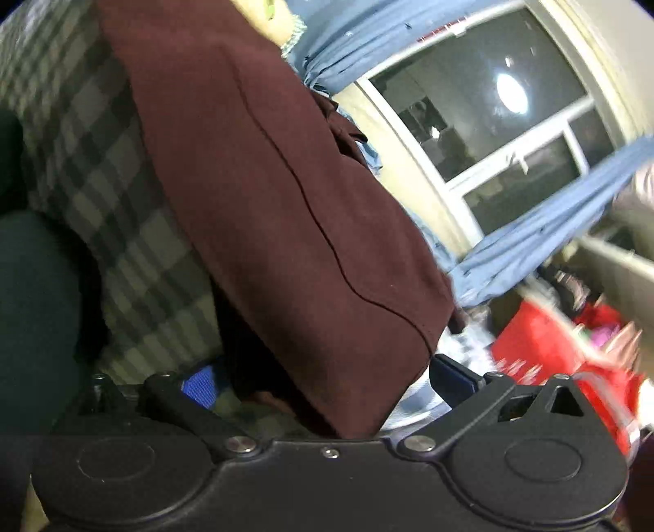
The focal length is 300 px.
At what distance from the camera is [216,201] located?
11.4 cm

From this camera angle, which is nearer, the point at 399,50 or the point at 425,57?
the point at 399,50

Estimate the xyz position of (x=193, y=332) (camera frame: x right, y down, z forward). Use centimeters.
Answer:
(-8.2, 3.0, 16.7)

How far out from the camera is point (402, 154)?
1530 millimetres

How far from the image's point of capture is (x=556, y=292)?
45.02 inches

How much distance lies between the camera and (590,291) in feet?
3.46

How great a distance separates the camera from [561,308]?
106.1 centimetres

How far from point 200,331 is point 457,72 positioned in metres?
1.99

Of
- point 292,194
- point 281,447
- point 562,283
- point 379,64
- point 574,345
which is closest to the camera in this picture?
point 281,447

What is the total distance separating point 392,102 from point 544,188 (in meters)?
1.08

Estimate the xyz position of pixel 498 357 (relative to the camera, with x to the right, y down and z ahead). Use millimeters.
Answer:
(463, 208, 736)

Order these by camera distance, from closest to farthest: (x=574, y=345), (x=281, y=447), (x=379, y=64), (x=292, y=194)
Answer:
(x=281, y=447) < (x=292, y=194) < (x=574, y=345) < (x=379, y=64)

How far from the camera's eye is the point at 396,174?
1.57 metres

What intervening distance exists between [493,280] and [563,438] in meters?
1.46

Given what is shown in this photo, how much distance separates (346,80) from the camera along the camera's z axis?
4.364ft

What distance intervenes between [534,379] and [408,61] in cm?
177.7

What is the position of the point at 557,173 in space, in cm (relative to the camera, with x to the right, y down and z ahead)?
(142.5, -68.1, 144.4)

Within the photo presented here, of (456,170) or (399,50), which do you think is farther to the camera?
(456,170)

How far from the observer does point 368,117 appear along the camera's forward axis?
1.48 metres

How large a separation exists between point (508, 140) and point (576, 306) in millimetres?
1071

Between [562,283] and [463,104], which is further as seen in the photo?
[463,104]

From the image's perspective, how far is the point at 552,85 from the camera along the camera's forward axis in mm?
1281

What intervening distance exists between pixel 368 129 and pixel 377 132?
0.05 meters
